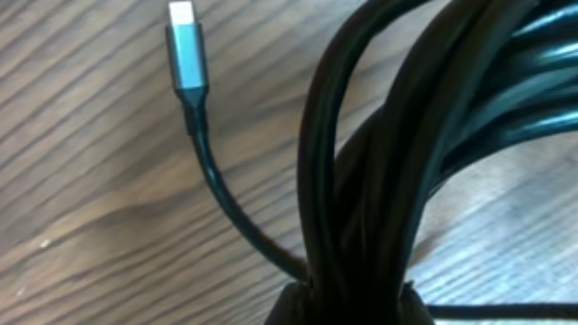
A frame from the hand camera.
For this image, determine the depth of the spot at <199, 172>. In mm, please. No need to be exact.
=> about 203 millimeters
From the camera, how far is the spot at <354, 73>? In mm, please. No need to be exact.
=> about 194 millimeters
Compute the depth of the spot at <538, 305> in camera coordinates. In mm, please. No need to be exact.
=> about 214 millimeters
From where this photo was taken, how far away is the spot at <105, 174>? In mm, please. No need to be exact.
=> about 204 millimeters
